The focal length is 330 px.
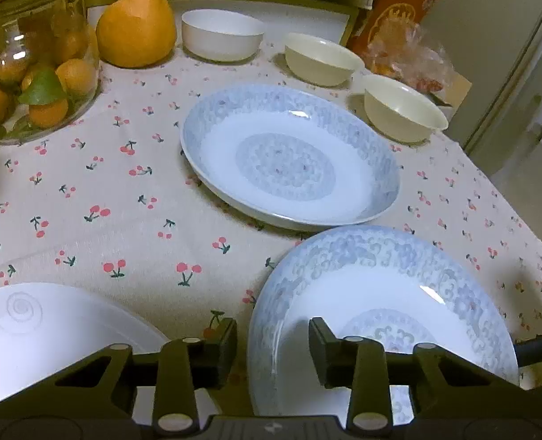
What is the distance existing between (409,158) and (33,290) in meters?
0.359

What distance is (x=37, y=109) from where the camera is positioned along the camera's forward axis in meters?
0.210

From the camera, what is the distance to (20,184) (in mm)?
191

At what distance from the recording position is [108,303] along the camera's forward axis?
0.130 meters

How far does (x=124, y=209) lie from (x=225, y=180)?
0.240ft

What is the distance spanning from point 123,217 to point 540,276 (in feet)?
1.350

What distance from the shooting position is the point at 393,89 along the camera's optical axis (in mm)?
390

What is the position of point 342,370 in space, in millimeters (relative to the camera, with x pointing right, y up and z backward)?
(23, -48, -96)

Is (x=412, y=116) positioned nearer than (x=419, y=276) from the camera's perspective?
No

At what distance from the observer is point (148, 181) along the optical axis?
0.221m

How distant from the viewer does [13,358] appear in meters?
0.113

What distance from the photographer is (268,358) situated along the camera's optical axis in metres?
0.143

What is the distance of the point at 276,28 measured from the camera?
49.7 cm

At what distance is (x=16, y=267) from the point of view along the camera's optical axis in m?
0.154

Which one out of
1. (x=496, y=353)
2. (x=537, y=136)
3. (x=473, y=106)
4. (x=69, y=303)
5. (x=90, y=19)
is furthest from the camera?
(x=537, y=136)

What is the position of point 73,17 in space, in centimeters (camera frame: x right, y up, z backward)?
(-18.4, 19.6, -22.4)

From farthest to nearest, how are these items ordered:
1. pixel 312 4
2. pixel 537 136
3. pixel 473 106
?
pixel 537 136, pixel 473 106, pixel 312 4

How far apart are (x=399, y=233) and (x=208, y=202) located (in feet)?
0.431

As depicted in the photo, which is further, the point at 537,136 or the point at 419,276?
the point at 537,136

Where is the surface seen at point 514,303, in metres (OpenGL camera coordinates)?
(0.226, -0.073, -0.237)

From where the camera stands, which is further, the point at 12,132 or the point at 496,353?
the point at 12,132

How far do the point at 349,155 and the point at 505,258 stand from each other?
19.6 cm

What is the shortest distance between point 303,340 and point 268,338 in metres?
0.026
